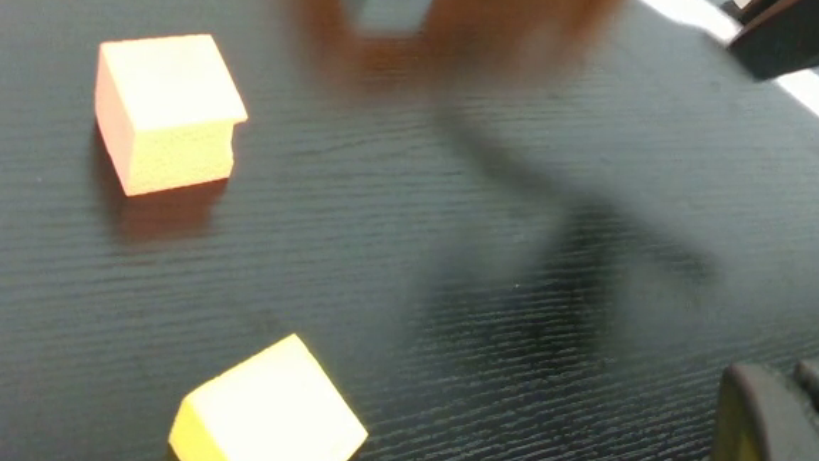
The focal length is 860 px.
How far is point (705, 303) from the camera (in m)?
0.37
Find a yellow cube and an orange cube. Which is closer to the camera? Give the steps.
Yellow cube: at (266, 431), depth: about 23.0 cm
Orange cube: at (168, 106), depth: about 27.9 cm
Comparison: 23.0 < 27.9
Answer: yellow cube
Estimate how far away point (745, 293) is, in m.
0.38
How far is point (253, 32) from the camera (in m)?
0.36
